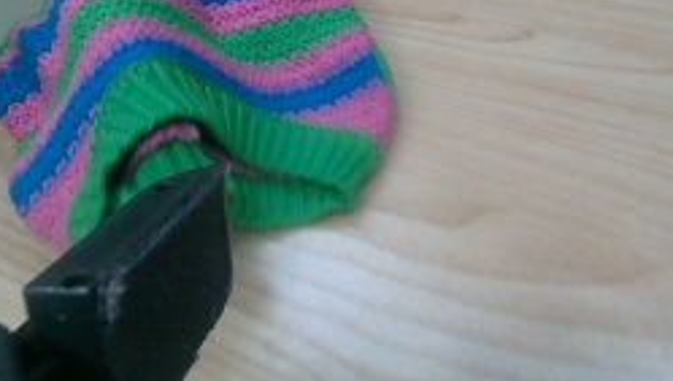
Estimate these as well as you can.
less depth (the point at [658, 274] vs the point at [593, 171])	the point at [658, 274]
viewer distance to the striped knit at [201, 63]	19 cm
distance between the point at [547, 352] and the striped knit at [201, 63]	13 cm
